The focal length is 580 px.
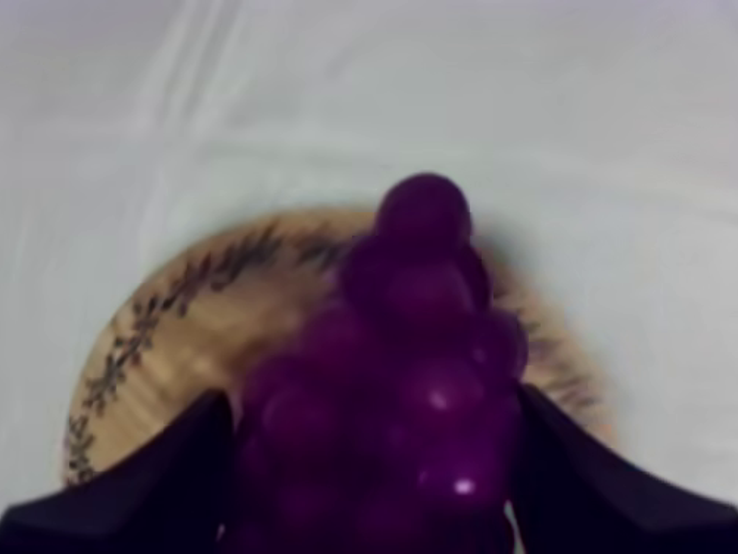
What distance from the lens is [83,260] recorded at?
0.324 meters

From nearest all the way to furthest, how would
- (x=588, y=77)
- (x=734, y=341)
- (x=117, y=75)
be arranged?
(x=734, y=341)
(x=588, y=77)
(x=117, y=75)

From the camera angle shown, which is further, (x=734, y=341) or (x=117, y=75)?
(x=117, y=75)

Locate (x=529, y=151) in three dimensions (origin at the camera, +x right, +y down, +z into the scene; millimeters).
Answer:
(90, -71, 307)

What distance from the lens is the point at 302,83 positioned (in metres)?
0.328

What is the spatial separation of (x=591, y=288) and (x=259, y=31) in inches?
9.99

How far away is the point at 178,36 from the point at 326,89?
115mm

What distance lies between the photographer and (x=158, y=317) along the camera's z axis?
30.4cm

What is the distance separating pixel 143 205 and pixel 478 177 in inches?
7.74

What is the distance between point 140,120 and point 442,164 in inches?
7.56

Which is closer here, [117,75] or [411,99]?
[411,99]

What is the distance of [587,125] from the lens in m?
0.307

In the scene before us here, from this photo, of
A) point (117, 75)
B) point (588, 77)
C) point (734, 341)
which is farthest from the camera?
point (117, 75)

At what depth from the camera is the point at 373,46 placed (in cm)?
32.8

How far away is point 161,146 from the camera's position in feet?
1.085

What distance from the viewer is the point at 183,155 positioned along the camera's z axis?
32.8 cm

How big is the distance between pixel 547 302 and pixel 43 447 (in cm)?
31.2

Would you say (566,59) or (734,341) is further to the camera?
(566,59)

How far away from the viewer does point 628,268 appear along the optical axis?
0.955ft

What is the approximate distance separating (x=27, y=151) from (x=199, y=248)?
0.167 metres

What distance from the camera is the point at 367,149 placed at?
0.317m

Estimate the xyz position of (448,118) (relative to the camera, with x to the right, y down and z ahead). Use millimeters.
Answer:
(45, -90, 315)

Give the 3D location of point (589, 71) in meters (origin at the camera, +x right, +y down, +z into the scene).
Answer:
(0.133, -0.125, 0.312)
